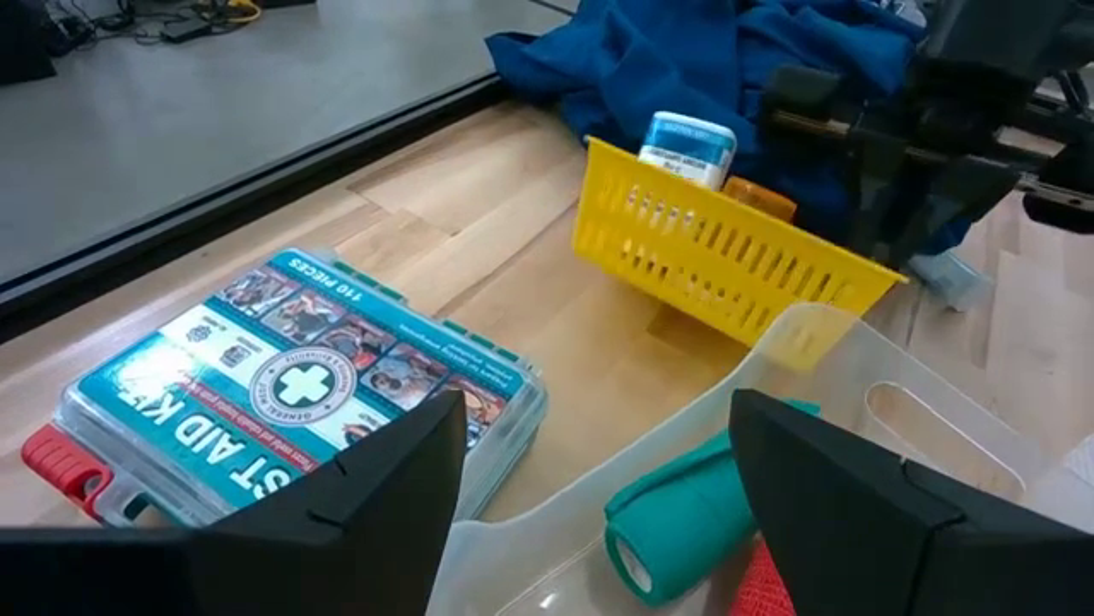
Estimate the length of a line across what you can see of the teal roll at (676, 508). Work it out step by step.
True span ≈ 4.0 cm
Edges: (655, 471), (711, 571)
Span in pixels = √((711 − 655)² + (571 − 471)²) = 115 px
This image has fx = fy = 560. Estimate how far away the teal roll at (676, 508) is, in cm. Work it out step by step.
Distance = focal length × true span / span in pixels = 560 × 4.0 / 115 = 19.5 cm
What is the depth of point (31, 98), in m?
1.857
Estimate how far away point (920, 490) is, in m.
0.065
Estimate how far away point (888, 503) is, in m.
0.063
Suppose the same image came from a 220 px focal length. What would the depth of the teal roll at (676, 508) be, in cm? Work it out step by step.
Distance = focal length × true span / span in pixels = 220 × 4.0 / 115 = 7.7 cm
